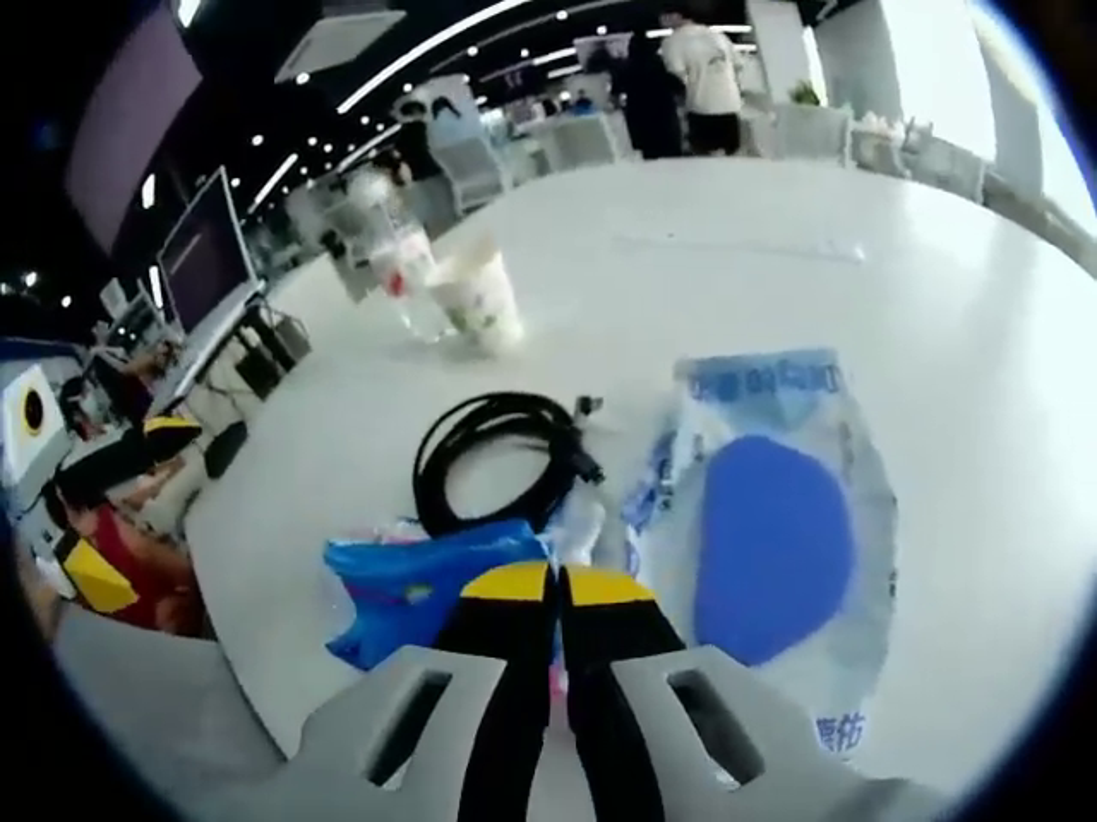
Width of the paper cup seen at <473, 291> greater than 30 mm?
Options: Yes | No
Yes
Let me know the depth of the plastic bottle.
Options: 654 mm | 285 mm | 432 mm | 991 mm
285 mm
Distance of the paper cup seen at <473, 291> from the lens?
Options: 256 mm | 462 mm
256 mm
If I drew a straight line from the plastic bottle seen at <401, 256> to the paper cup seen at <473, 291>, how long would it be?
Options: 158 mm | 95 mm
95 mm
